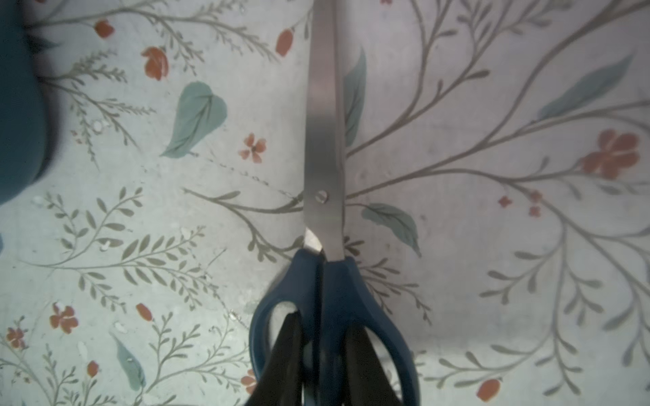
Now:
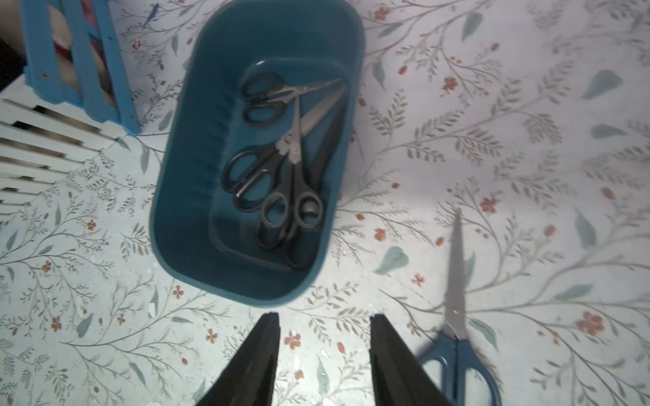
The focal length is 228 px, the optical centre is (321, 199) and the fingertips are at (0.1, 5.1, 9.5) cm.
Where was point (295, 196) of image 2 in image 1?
out of view
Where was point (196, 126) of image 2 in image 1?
out of view
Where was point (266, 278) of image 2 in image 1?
out of view
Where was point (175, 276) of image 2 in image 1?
out of view
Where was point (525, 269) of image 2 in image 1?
[477, 62]
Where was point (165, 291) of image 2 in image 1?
out of view
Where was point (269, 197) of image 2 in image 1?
out of view
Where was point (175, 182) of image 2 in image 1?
out of view
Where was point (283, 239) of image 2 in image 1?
out of view
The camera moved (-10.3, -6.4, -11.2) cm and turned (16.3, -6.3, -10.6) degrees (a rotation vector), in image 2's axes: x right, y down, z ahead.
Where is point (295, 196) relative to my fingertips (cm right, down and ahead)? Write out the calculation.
In image 1: out of view, so can't triangulate
Depth by eye ≈ 23.1 cm
Right of the camera = (x − centre x) × depth ÷ focal length = (295 − 321) × 23.1 ÷ 228 = -2.6 cm
Down from the camera = (y − centre y) × depth ÷ focal length = (196 − 199) × 23.1 ÷ 228 = -0.3 cm
From the fingertips = (right, down, depth) − fingertips = (-2.6, -0.3, 23.1) − (0.1, 5.1, 9.5) = (-2.7, -5.4, 13.6) cm
Is that point where the fingertips would close? no
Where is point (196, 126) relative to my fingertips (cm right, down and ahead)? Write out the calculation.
In image 1: out of view, so can't triangulate
Depth by eye ≈ 23.9 cm
Right of the camera ≈ -13.1 cm
Down from the camera ≈ -7.2 cm
From the fingertips = (right, down, depth) − fingertips = (-13.1, -7.2, 23.9) − (0.1, 5.1, 9.5) = (-13.2, -12.3, 14.4) cm
Is that point where the fingertips would close? no
